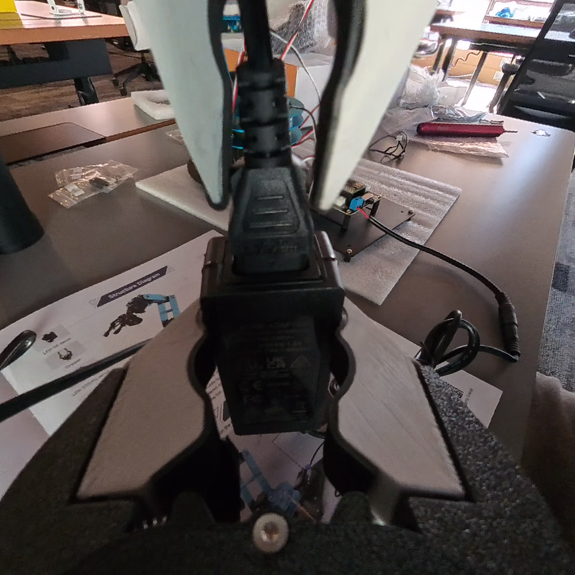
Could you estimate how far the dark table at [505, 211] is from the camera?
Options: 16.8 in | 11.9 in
16.8 in
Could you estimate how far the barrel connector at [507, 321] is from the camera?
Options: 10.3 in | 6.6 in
10.3 in
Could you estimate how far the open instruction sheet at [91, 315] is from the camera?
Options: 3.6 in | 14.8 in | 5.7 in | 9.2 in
9.2 in
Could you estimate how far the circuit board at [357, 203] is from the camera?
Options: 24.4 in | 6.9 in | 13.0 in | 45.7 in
13.0 in
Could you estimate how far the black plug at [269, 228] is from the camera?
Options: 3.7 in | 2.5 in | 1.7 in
3.7 in
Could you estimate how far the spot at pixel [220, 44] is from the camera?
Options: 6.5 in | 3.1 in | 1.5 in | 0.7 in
3.1 in
